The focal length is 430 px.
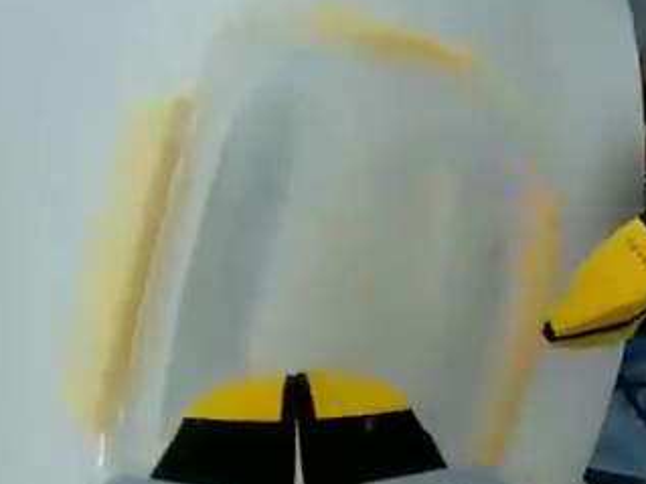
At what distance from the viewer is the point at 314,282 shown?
0.719ft

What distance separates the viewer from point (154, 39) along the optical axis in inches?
8.29

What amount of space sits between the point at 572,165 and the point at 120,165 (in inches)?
10.84

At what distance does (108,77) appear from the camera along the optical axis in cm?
20.6

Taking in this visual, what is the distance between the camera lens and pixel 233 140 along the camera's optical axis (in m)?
0.216

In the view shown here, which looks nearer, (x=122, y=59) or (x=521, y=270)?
(x=122, y=59)

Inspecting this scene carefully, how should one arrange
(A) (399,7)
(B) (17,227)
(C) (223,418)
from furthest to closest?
(A) (399,7) → (B) (17,227) → (C) (223,418)

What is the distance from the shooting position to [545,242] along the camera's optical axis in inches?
9.43

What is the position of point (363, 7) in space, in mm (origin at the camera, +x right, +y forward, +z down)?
(27, 228, -139)

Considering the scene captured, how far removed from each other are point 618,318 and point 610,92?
0.214m

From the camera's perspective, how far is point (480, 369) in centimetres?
23.1

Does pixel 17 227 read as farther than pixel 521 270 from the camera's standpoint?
No

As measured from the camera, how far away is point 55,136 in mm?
201

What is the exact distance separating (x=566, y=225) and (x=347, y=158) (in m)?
0.149

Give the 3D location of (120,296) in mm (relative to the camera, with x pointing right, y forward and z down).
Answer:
(-104, 205, 32)

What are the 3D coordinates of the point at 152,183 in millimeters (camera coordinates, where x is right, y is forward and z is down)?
(-88, 209, -29)

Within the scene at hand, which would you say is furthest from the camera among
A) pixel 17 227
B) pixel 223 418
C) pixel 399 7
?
pixel 399 7

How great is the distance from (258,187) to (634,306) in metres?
0.181

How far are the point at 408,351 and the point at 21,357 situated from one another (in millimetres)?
217

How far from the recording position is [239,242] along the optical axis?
0.215 m

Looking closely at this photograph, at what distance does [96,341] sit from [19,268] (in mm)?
61

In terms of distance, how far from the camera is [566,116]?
0.246 metres

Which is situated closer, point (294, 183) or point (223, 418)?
point (223, 418)
